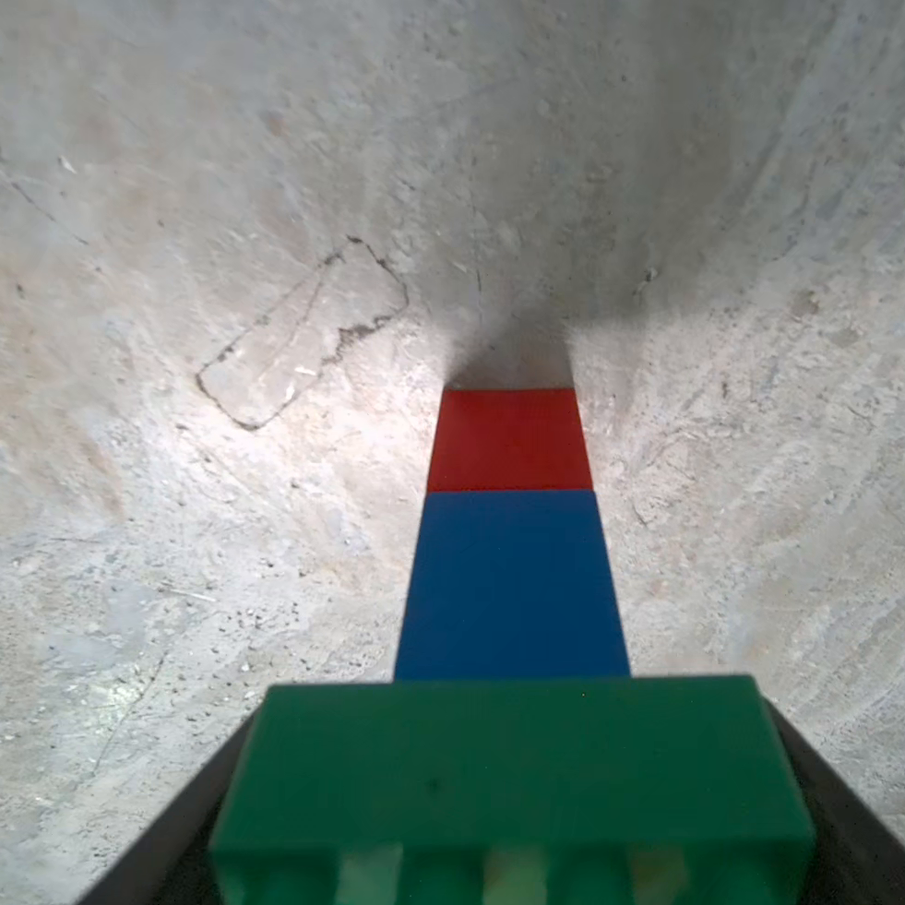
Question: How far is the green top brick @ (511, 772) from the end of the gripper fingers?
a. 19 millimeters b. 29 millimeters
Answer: b

